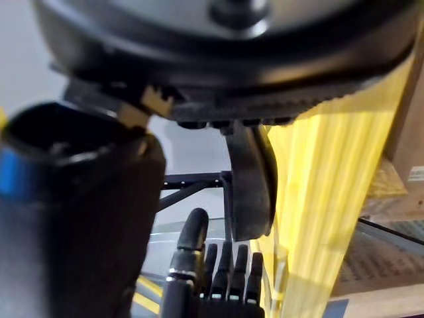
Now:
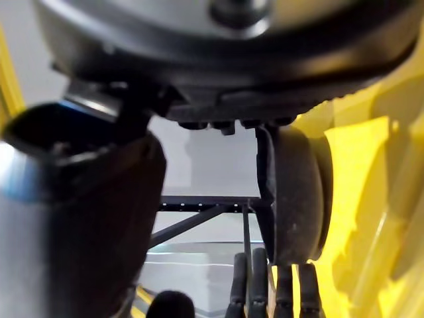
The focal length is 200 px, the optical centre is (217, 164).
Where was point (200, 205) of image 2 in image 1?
[183, 182]
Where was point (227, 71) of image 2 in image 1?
on the gripper
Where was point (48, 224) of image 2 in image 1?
on the gripper
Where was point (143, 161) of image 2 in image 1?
on the gripper
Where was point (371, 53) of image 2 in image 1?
on the gripper
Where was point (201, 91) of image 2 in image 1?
on the gripper
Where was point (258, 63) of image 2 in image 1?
on the gripper
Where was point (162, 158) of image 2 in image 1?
on the gripper
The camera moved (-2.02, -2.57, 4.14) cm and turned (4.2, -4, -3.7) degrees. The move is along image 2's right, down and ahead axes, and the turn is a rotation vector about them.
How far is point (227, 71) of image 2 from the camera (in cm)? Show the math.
Same point in image 1: it moves with the camera, so can't triangulate
Depth by eye ≈ 4.8 cm
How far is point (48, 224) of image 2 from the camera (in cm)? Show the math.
Same point in image 1: it moves with the camera, so can't triangulate
Depth by eye ≈ 3.9 cm
